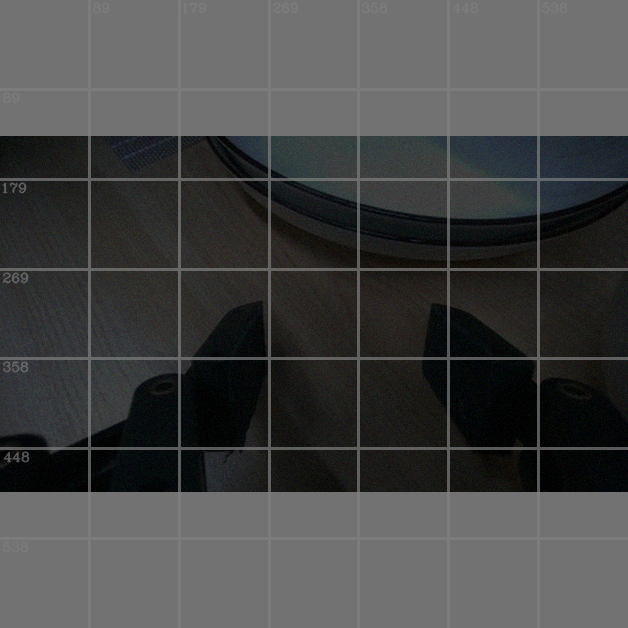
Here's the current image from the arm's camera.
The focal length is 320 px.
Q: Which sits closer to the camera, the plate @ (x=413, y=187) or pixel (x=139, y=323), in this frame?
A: Pixel (x=139, y=323).
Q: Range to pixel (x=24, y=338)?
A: About 11.3 centimeters.
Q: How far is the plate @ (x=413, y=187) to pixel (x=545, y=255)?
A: About 6.1 centimeters.
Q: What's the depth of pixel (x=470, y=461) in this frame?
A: About 9.3 centimeters.
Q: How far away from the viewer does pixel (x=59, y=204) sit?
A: About 14.7 centimeters.
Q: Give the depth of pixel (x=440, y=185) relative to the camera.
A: About 13.8 centimeters.
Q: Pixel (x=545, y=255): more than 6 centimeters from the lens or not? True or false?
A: True.
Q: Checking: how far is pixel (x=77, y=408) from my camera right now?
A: About 10.1 centimeters.
